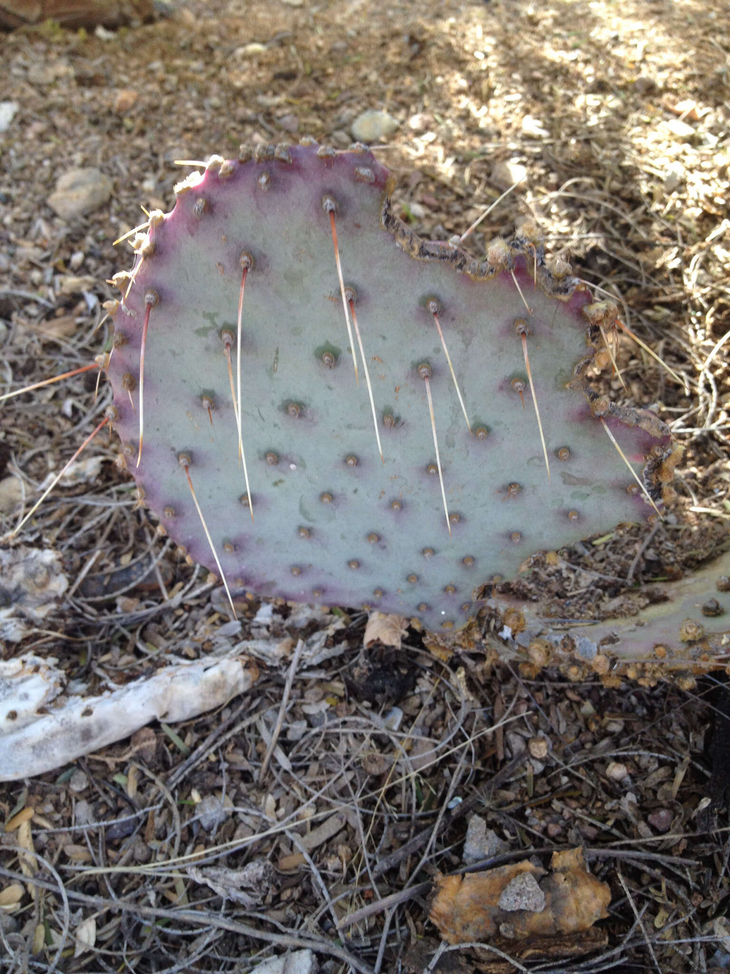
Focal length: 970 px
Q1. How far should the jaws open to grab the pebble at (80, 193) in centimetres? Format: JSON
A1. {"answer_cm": 2.4}

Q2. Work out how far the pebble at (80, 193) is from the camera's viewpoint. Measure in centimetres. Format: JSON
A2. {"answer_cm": 35.1}

